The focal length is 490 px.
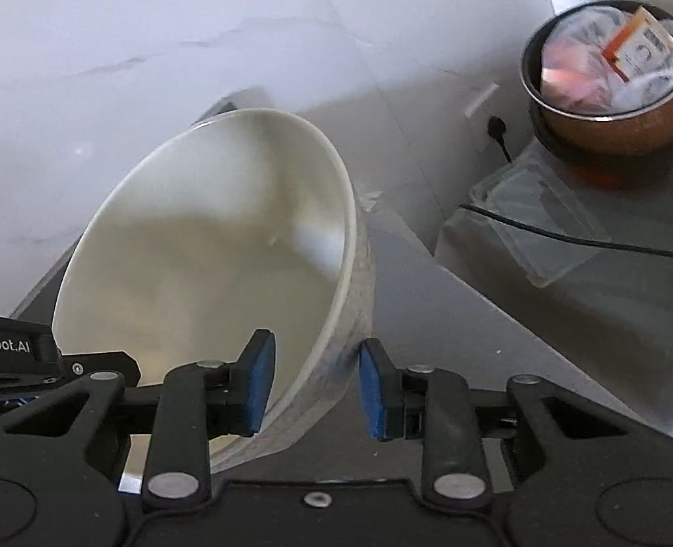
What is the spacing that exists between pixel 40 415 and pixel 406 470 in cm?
22.1

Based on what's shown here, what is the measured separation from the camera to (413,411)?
9.6cm

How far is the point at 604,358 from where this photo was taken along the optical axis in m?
0.483

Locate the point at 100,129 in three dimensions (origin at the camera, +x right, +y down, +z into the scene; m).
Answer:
(-0.240, -0.142, 0.435)

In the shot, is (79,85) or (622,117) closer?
(79,85)

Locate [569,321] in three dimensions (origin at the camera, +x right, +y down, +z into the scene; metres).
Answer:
(0.269, 0.060, 0.516)

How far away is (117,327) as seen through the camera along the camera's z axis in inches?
7.87

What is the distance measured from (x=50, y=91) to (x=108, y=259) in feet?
0.991

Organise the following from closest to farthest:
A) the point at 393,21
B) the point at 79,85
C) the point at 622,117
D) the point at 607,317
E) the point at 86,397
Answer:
the point at 86,397
the point at 79,85
the point at 622,117
the point at 607,317
the point at 393,21

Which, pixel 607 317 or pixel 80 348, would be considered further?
pixel 607 317

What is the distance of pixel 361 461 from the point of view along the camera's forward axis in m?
0.271

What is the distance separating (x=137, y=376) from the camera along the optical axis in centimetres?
18.9

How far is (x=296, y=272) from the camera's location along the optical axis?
206 millimetres

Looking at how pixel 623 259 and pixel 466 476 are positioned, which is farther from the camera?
pixel 623 259

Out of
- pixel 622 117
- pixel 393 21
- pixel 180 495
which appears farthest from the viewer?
pixel 393 21

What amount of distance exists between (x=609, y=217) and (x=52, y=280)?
65.4cm

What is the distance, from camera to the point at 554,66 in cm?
53.4

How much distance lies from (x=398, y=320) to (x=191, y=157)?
0.562ft

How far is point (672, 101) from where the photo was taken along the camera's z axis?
1.381ft

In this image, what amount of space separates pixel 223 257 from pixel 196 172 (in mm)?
41

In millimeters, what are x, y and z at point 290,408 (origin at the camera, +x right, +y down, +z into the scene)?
(-12, 36, 125)

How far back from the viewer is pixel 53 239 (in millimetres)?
464

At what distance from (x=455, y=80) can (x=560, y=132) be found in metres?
0.202
